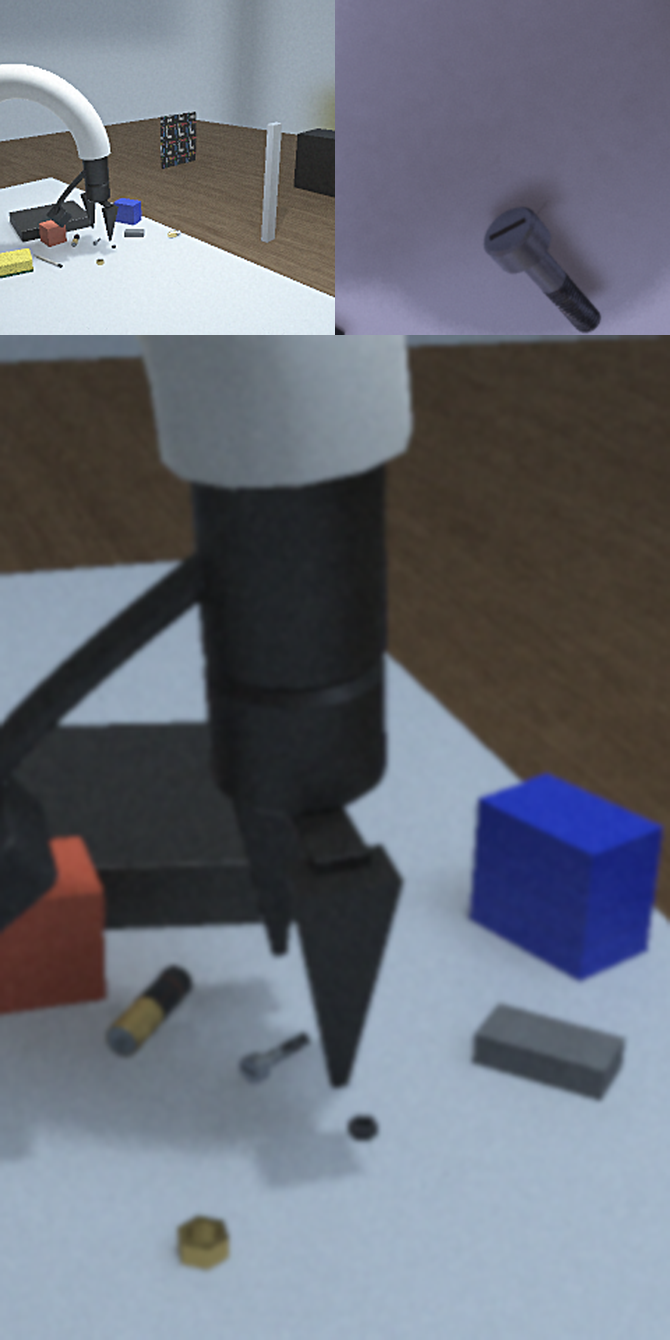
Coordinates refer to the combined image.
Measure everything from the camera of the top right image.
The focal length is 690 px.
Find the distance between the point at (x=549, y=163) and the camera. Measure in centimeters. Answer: 12.4 centimeters.
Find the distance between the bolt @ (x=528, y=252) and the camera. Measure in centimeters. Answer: 12.2 centimeters.
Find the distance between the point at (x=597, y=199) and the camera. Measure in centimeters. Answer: 13.0 centimeters.
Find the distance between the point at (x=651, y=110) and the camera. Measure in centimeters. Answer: 11.9 centimeters.
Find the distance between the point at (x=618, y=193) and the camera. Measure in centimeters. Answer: 12.9 centimeters.
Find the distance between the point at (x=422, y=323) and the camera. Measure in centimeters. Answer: 14.7 centimeters.
